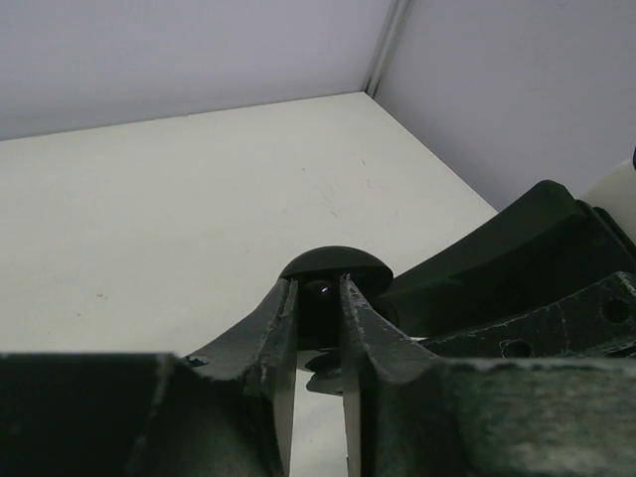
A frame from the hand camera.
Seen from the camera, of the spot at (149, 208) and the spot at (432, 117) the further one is the spot at (432, 117).
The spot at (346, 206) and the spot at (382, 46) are 0.420 meters apart.
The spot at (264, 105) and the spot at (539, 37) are 0.462 meters apart.
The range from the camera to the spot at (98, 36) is 0.514 meters.
